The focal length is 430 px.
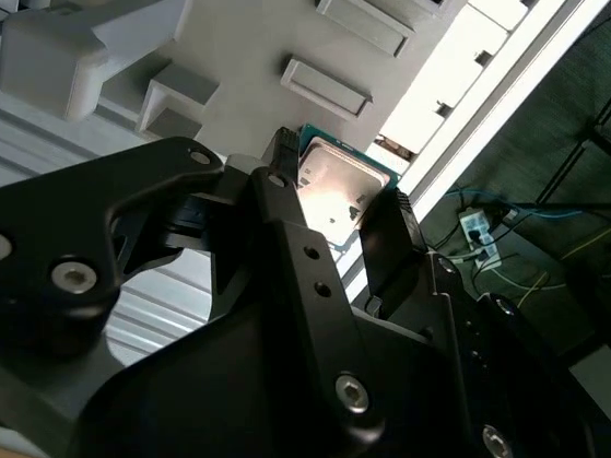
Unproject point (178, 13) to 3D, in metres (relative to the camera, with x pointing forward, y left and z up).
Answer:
(0.246, 0.073, 0.125)

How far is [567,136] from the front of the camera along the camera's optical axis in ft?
3.777

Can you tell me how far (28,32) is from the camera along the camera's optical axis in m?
0.135

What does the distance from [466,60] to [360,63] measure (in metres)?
0.069

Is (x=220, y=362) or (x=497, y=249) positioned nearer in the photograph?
(x=220, y=362)

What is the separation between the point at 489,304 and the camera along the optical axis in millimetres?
115

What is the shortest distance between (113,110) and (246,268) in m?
0.255

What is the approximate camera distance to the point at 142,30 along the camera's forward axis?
20.1cm

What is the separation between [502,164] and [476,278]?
41.9 centimetres

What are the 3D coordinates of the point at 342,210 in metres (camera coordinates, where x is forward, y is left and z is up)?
(0.156, -0.014, 0.007)

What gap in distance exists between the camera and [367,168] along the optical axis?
0.479ft

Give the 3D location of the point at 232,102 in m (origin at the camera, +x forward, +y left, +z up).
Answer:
(0.286, 0.049, 0.085)

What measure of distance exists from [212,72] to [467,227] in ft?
3.890

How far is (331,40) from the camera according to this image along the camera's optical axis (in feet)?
0.852

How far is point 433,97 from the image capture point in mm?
285

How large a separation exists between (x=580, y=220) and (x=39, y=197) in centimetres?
148.8

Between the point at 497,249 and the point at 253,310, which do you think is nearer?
the point at 253,310

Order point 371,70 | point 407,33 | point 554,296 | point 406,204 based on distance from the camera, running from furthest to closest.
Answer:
point 554,296, point 371,70, point 407,33, point 406,204

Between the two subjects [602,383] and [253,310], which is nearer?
[253,310]

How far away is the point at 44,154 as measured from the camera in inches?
12.83

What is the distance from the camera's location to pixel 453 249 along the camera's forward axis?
139.7 centimetres

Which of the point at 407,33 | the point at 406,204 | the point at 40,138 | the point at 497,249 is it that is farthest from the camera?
the point at 497,249

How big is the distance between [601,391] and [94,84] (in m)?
1.838
